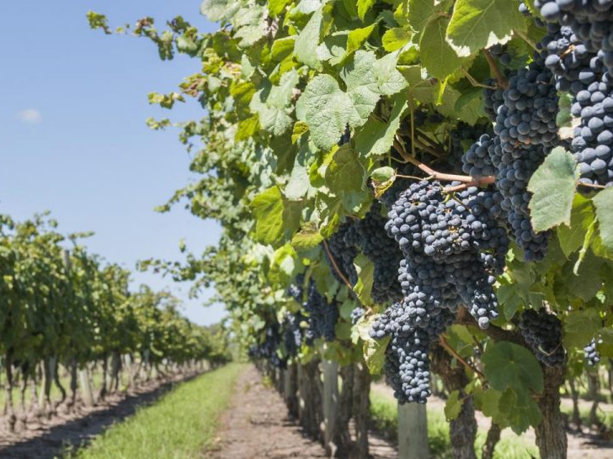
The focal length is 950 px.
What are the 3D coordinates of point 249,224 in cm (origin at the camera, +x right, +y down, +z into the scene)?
(-52, -4, 859)

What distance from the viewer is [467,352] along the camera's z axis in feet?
16.2

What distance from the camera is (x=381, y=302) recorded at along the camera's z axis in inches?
149

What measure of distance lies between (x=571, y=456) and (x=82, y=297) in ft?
42.0

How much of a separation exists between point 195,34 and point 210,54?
0.56 metres

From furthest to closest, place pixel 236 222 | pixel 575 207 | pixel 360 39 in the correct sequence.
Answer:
pixel 236 222, pixel 360 39, pixel 575 207

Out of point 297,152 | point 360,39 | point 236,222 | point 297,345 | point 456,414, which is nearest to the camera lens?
point 360,39

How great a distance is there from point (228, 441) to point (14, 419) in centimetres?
457

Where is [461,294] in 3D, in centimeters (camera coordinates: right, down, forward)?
(47, 20, 301)

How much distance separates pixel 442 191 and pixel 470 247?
0.18 metres

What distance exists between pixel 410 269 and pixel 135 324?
1326 inches

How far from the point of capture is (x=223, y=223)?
40.2ft

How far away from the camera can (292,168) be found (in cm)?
362

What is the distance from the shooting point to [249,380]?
59120 mm

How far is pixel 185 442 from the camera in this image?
14.9 metres

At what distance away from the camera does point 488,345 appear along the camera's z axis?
4137 millimetres

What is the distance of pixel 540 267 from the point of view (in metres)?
2.81

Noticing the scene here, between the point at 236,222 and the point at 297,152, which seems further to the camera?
the point at 236,222

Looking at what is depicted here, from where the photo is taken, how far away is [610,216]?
5.01 ft

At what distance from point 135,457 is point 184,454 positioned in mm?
1366

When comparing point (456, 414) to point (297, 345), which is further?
point (297, 345)

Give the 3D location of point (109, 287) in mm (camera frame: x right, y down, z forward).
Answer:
(-6654, 1977, 31562)
